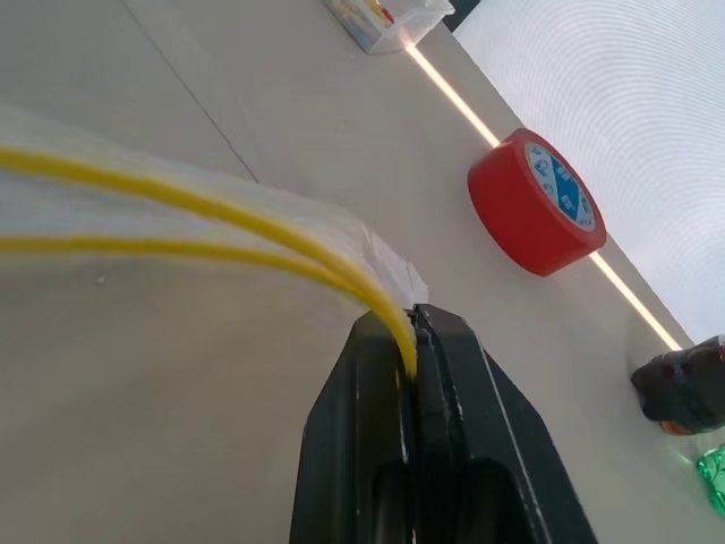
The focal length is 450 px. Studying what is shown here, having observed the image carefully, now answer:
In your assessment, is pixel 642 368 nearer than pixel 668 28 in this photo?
Yes

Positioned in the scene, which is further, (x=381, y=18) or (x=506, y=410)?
(x=381, y=18)

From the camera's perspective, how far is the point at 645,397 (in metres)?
0.34

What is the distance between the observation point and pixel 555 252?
32.4 centimetres

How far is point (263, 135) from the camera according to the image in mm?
213

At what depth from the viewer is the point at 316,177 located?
0.22 m

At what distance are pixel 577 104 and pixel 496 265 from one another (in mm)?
470

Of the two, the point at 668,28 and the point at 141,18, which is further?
the point at 668,28

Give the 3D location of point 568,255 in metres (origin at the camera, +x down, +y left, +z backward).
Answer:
(-0.011, -0.156, -0.327)

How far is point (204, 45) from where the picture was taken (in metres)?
0.22

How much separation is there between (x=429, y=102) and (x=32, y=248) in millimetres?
322

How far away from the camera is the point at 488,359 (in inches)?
2.76

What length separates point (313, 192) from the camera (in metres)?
0.21

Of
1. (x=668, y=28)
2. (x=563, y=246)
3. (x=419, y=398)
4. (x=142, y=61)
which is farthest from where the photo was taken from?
(x=668, y=28)

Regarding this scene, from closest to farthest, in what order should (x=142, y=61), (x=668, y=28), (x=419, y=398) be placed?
1. (x=419, y=398)
2. (x=142, y=61)
3. (x=668, y=28)

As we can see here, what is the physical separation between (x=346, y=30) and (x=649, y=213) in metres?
0.53

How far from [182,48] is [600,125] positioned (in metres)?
0.62

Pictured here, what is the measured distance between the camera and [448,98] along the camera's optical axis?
401 mm

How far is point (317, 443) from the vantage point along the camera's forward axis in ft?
0.20

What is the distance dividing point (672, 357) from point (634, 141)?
1.307ft

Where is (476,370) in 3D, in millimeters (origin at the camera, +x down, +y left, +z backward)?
(15, -18, -67)

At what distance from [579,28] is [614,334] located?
47.0 centimetres

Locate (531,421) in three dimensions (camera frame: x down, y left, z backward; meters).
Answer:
(0.021, -0.025, -0.063)
